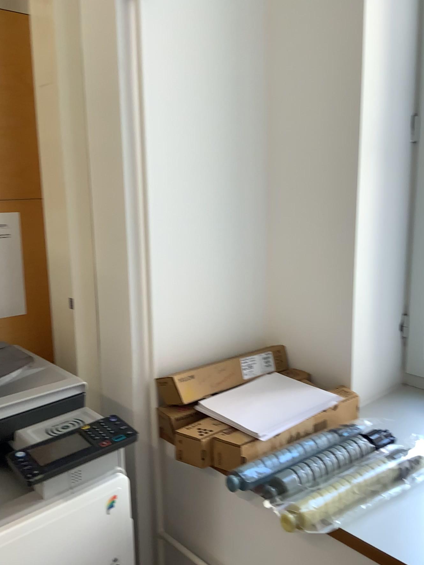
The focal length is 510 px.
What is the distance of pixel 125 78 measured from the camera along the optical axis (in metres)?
1.17

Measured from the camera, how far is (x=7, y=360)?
1129 mm

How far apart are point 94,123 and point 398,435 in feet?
3.62

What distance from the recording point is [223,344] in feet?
5.00

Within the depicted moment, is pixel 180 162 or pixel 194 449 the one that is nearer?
pixel 194 449

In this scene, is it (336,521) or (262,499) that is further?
(262,499)

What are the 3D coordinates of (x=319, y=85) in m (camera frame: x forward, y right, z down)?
(1.39, 0.30, -0.54)

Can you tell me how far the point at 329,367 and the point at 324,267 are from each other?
297 millimetres

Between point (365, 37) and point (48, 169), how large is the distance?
34.8 inches

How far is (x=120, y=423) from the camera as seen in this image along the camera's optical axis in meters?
1.04

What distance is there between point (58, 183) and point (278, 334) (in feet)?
2.64

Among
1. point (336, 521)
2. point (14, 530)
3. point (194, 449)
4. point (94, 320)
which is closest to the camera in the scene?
point (14, 530)

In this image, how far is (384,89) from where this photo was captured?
4.52 feet

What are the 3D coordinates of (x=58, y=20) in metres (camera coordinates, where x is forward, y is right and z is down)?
(1.24, -0.38, -0.65)

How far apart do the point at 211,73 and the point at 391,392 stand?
3.53 ft

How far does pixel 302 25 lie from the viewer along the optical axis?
54.8 inches

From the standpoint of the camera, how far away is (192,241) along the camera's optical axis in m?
1.38

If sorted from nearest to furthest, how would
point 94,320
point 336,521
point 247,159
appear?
point 336,521 < point 94,320 < point 247,159

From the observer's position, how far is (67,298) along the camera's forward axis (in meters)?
1.40

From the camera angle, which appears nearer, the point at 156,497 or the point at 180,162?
the point at 180,162

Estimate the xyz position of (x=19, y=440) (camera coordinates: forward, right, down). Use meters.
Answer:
(1.02, -0.38, 0.31)

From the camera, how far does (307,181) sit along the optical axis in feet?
4.82

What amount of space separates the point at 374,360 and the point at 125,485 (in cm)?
86
